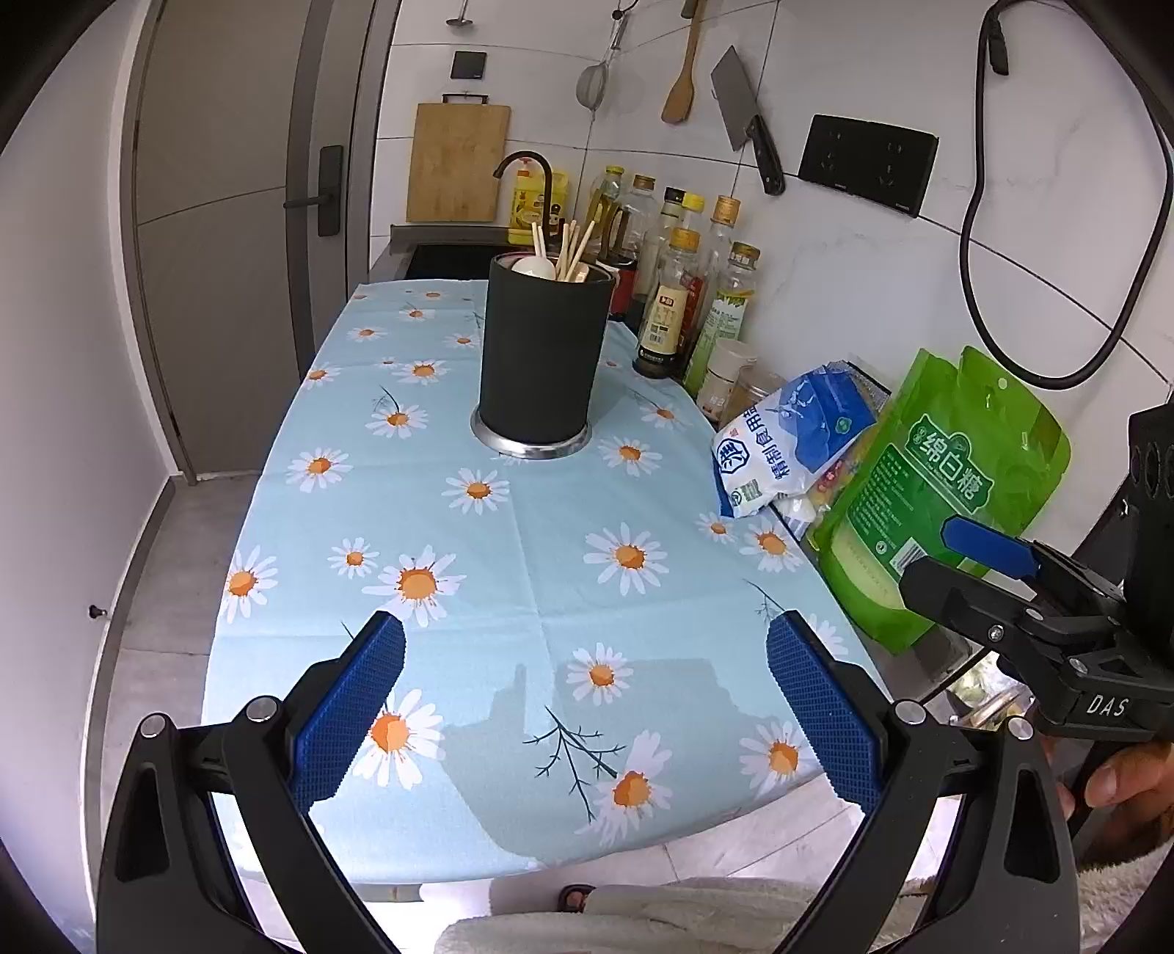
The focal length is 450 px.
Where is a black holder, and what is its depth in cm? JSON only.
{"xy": [541, 360], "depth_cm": 35.8}
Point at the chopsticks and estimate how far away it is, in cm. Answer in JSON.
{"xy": [569, 246], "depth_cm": 37.8}
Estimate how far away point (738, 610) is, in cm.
31.7
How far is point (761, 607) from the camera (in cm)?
32.3
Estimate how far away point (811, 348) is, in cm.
43.2
